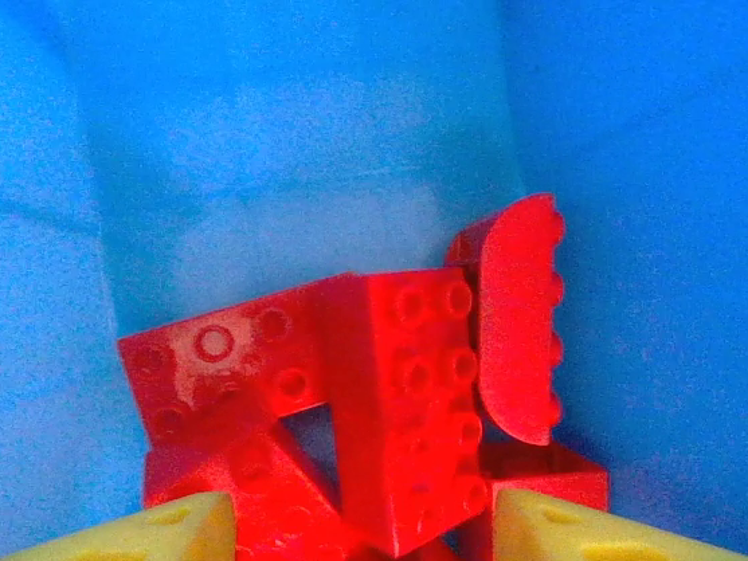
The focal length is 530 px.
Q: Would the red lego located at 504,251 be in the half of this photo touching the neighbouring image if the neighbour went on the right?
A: Yes
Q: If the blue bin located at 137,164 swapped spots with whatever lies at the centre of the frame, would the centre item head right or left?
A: Left
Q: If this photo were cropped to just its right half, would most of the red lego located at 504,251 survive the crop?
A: Yes
